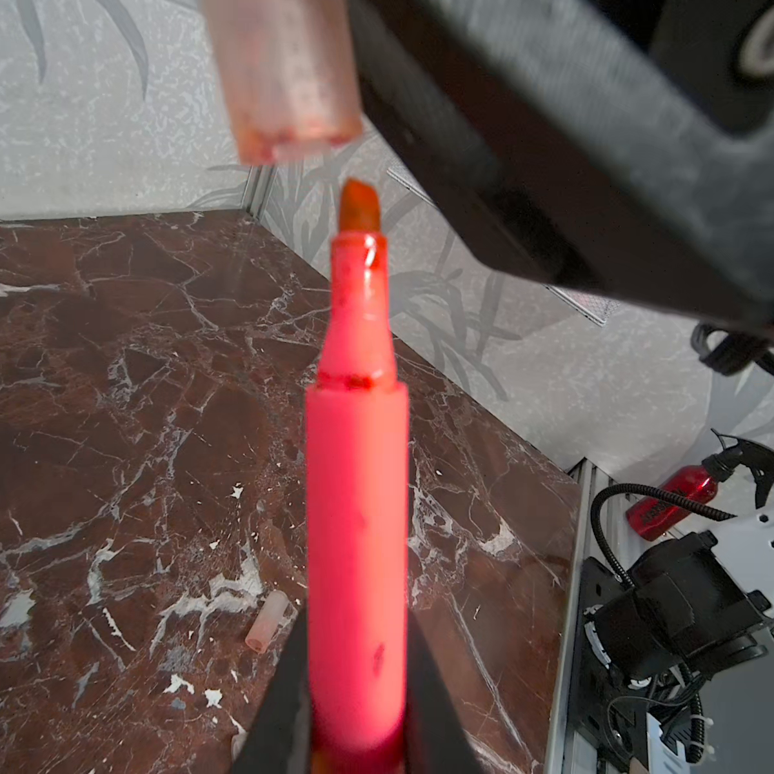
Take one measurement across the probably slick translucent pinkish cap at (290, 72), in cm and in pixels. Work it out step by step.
Real size ≈ 1.5 cm
Edges: (220, 84), (354, 63)
Size in the image = √((354 - 220)² + (84 - 63)²) = 136 px
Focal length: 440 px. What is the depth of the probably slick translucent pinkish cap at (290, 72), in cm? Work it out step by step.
Depth = focal length × real size / size in the image = 440 × 1.5 / 136 = 4.9 cm
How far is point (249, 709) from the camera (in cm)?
27.0
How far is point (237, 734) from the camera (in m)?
0.257
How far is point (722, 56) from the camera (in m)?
0.049
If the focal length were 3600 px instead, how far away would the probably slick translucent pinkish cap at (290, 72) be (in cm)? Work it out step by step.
Depth = focal length × real size / size in the image = 3600 × 1.5 / 136 = 39.7 cm
